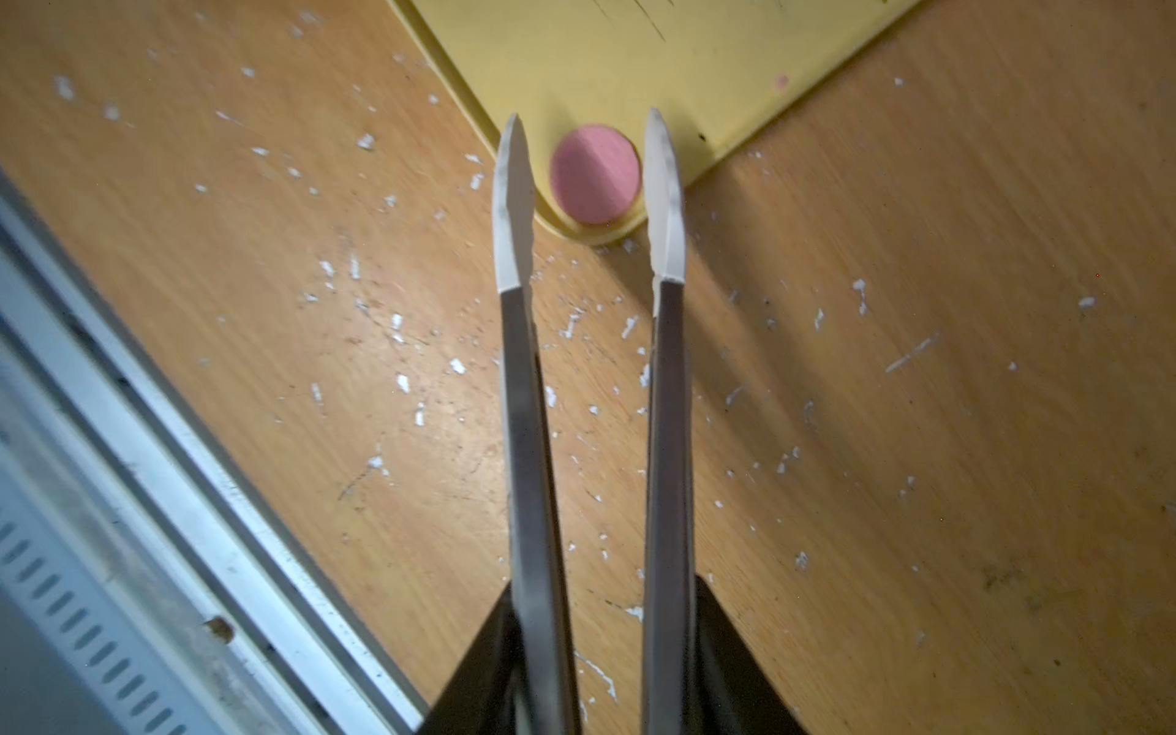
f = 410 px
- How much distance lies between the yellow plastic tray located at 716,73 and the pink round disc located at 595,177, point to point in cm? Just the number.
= 7.3
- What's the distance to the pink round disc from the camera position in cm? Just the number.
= 19.8
